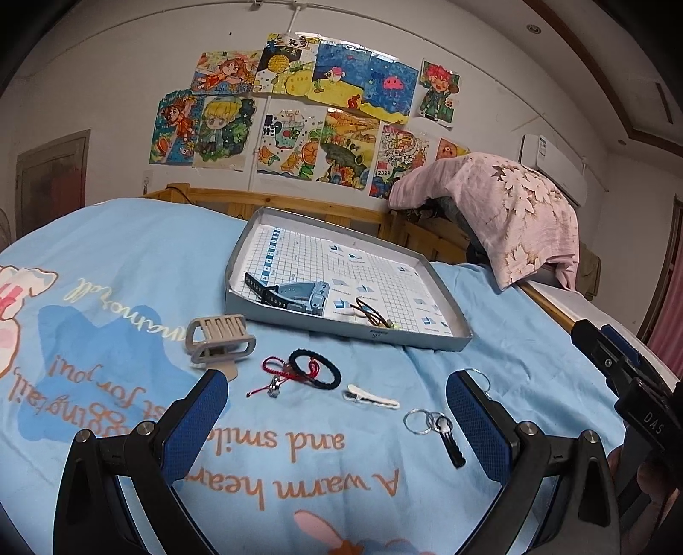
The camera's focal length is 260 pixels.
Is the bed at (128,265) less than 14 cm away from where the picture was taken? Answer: no
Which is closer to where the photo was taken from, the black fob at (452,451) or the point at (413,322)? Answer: the black fob at (452,451)
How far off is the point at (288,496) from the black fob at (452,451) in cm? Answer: about 15.0 cm
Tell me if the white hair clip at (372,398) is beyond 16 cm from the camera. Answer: yes
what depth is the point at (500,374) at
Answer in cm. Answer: about 29.4 cm
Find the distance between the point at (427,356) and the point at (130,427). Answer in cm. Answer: about 33.6 cm
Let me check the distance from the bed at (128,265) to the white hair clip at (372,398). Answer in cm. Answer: about 30.8 cm
